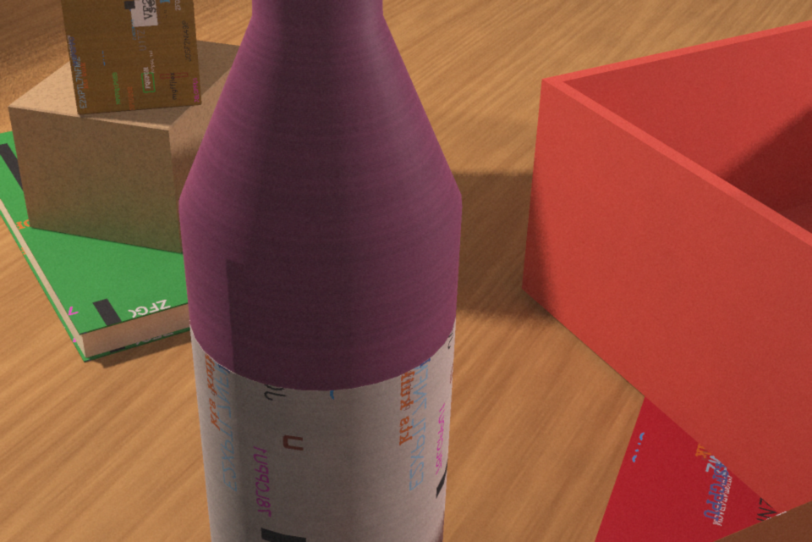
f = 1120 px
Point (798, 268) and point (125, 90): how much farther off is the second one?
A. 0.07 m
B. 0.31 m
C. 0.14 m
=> C
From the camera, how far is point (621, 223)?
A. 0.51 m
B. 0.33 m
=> A
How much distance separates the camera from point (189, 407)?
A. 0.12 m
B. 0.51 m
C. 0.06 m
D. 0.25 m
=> B
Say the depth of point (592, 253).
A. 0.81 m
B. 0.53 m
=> B
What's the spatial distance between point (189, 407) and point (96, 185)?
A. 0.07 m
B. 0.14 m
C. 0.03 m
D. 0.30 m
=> B
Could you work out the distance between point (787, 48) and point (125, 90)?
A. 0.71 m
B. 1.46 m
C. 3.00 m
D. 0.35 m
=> D
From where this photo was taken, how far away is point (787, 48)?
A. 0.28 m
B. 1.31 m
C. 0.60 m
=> C
